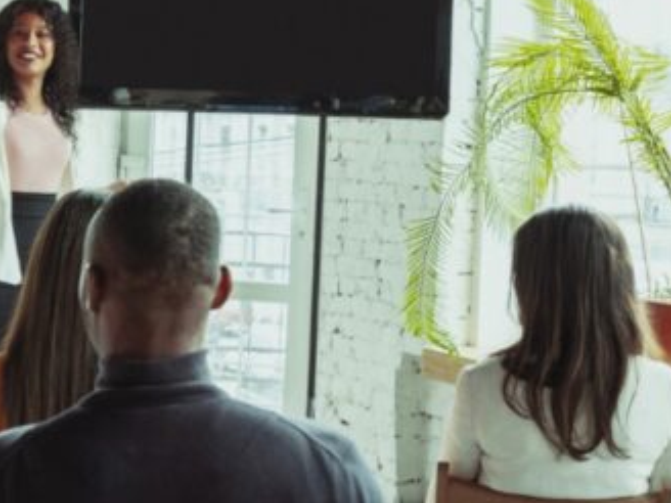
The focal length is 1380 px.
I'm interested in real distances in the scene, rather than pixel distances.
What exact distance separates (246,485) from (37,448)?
25 centimetres

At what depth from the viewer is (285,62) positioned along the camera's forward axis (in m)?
3.66

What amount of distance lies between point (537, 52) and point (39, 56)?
159cm

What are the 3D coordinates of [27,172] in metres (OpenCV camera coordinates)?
(-0.99, -0.25, 4.42)

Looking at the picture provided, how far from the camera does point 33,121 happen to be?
176 inches

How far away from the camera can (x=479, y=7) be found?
4.97 metres

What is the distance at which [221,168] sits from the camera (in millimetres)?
6094

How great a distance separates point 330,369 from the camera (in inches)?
216

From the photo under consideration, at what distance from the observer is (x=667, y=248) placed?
177 inches

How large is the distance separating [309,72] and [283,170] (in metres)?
2.36

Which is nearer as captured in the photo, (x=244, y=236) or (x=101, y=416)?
(x=101, y=416)

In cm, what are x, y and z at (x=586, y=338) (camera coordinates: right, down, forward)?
(44, 15, 250)

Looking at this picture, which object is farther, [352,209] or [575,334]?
[352,209]

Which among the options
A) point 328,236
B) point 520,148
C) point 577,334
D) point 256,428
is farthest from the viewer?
point 328,236

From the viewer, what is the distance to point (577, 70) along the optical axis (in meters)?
4.09

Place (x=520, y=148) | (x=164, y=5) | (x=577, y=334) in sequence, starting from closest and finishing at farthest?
(x=577, y=334), (x=164, y=5), (x=520, y=148)

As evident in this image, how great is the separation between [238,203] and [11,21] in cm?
180

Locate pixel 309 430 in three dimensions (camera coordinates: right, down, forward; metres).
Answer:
(-0.03, 0.22, 1.72)

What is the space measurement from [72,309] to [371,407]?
2974 millimetres

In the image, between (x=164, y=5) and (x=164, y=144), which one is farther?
(x=164, y=144)

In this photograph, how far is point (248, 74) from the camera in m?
3.67

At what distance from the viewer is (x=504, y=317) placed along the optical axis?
16.7ft

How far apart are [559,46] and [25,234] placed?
174 cm
